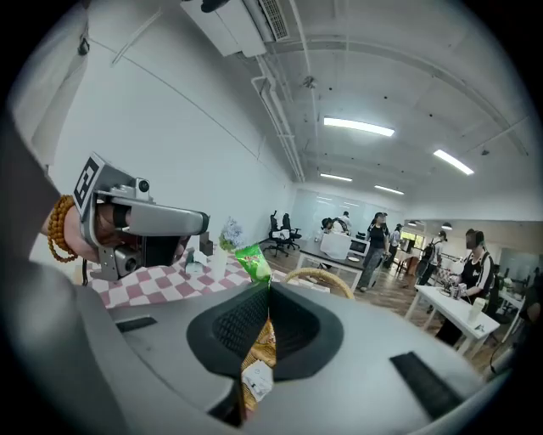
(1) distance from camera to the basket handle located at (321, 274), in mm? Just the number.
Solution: 174
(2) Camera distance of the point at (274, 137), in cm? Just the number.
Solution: 285.6
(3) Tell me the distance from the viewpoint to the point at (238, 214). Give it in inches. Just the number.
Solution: 91.1
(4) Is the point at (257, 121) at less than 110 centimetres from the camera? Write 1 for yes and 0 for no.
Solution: 0
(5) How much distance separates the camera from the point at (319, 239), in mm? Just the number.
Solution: 2401
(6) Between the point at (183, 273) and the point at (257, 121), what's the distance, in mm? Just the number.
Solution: 2590
